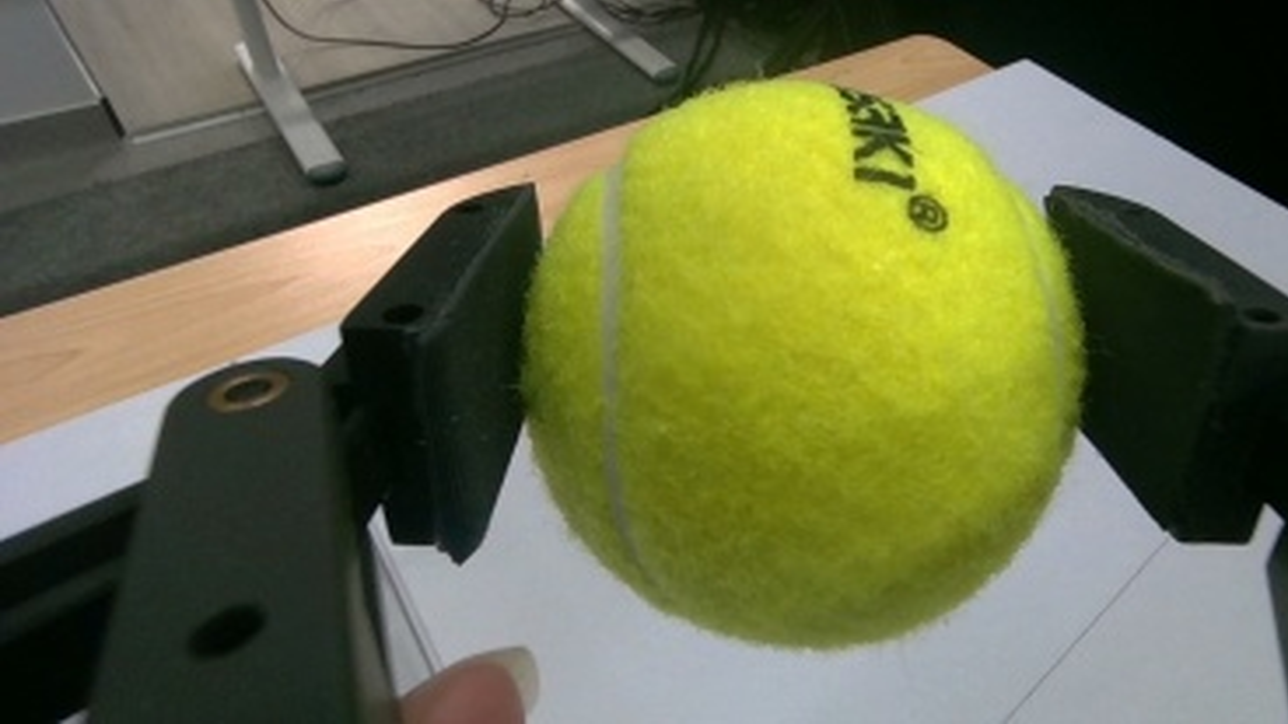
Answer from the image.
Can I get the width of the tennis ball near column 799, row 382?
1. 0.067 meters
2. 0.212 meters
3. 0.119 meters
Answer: 1. 0.067 meters
